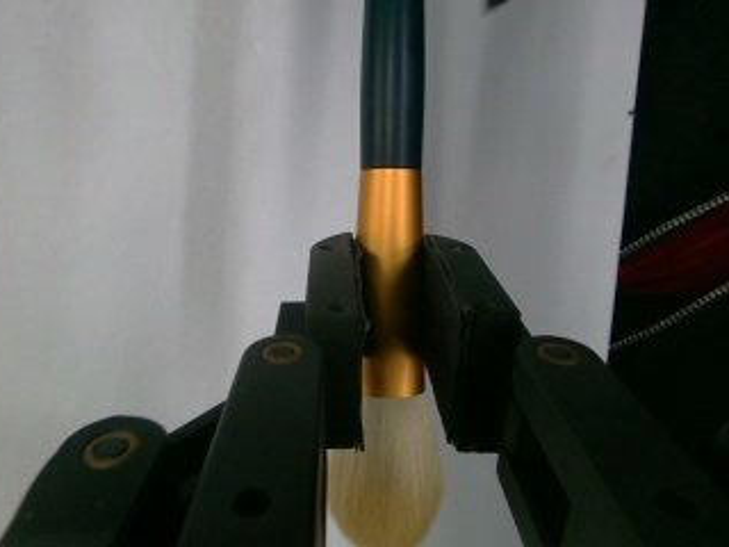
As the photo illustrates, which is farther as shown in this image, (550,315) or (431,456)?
(550,315)

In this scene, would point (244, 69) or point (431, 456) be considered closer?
point (431, 456)

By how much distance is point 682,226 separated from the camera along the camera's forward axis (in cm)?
21.5

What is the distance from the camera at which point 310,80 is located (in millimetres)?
188

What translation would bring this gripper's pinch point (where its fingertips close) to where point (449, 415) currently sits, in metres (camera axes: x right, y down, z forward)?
(0.009, 0.020, -0.034)

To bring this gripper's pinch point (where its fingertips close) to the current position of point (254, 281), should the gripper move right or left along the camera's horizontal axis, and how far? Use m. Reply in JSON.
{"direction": "left", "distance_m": 0.048}

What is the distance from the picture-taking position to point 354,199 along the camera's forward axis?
0.640 feet

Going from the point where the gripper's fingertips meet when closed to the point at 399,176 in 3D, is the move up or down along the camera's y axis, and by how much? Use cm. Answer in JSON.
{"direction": "up", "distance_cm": 1.8}

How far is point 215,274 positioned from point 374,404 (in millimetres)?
123

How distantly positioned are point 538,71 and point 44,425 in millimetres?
242

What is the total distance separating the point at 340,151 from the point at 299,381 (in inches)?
5.61

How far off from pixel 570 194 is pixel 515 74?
0.173 ft

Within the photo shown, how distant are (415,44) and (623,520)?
73mm

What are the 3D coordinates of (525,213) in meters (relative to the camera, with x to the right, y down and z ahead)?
(0.064, -0.024, 0.202)

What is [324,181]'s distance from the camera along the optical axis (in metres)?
0.193

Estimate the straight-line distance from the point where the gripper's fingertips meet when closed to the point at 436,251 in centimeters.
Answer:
2.8

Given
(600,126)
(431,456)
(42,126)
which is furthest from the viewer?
(600,126)

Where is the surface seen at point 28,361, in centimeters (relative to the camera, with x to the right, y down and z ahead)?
(-13.4, 3.5, 18.9)

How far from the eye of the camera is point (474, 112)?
196 mm

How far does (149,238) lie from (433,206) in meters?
0.113

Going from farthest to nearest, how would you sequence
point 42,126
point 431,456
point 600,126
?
1. point 600,126
2. point 42,126
3. point 431,456

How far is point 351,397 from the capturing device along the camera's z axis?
0.237 feet

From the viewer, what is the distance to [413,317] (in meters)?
0.088

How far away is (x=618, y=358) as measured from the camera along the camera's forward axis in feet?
0.755

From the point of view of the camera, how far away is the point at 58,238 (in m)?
0.185

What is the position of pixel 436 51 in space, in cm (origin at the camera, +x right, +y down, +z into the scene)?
(2.7, -8.6, 19.2)
